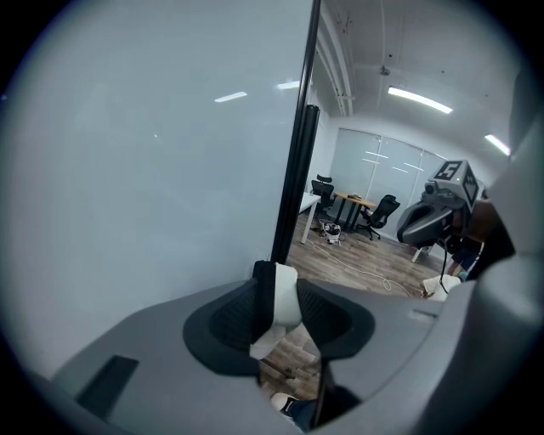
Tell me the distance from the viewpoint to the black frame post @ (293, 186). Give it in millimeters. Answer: 166 millimeters
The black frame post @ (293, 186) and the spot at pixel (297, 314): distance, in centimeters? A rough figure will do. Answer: 14 centimeters
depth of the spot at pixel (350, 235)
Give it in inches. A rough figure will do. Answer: 101 inches
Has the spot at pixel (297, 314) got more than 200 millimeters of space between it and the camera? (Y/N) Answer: N
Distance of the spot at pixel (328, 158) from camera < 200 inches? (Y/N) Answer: Y
